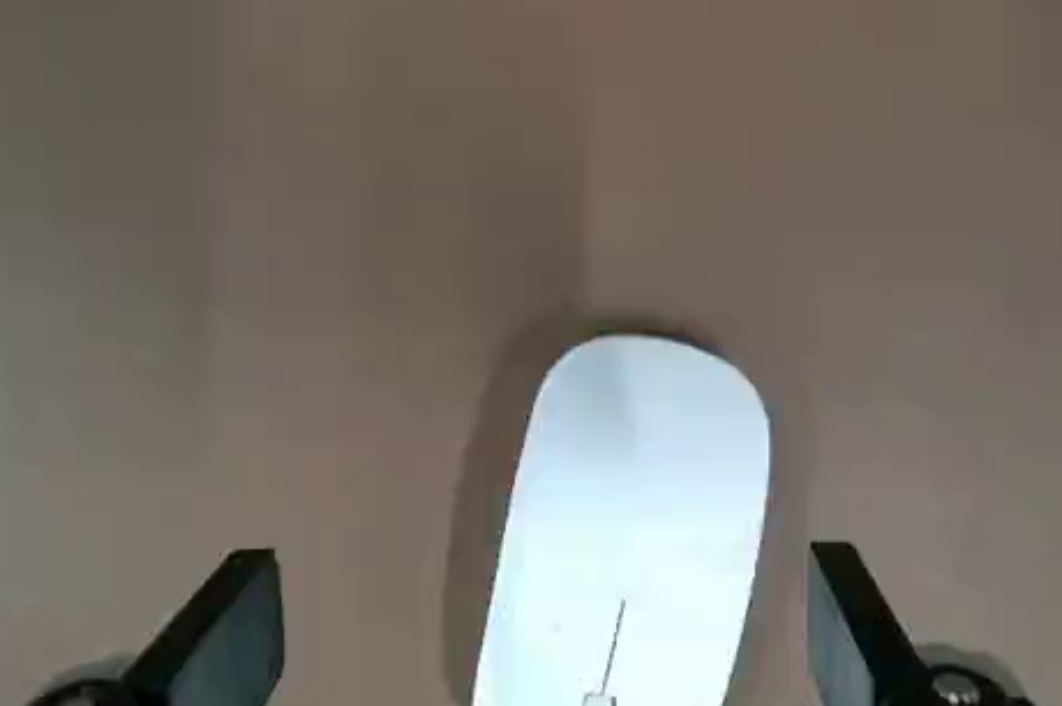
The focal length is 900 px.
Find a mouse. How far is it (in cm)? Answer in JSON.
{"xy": [631, 541], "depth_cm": 19.4}
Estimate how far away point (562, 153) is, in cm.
20.2
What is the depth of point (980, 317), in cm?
21.0
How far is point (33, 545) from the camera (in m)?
0.198
